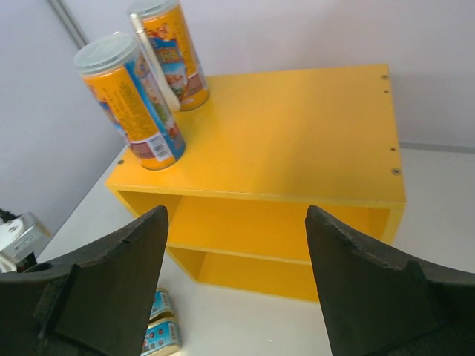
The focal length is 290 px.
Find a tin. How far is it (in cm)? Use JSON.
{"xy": [111, 64], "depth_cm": 26.3}
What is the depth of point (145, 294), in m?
0.110
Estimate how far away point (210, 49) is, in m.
0.751
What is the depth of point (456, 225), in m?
0.587
